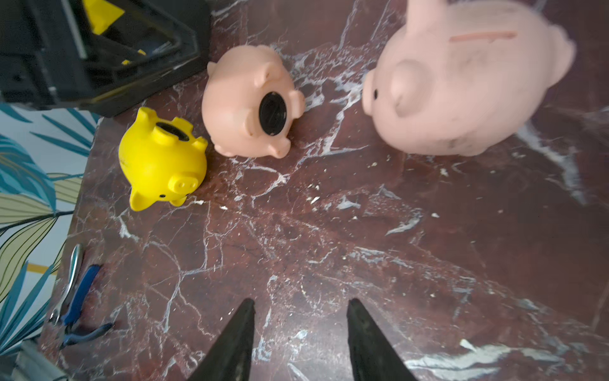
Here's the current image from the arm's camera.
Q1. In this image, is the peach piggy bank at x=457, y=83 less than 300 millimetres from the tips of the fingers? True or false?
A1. true

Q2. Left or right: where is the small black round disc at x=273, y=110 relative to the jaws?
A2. left

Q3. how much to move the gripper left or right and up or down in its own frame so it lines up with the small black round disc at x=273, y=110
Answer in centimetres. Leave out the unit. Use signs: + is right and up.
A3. (-3.0, 5.4)

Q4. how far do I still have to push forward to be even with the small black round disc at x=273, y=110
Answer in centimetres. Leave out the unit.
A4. 18.4

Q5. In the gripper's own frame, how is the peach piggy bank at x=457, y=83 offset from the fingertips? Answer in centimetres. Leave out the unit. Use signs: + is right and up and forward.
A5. (9.7, 8.2, 8.4)

